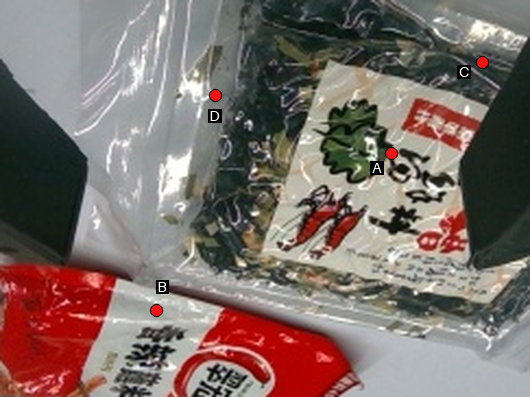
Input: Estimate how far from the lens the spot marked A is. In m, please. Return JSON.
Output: {"result_m": 0.180}
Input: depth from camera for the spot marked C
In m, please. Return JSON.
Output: {"result_m": 0.156}
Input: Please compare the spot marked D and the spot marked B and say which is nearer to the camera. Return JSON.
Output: {"result": "spot marked D"}
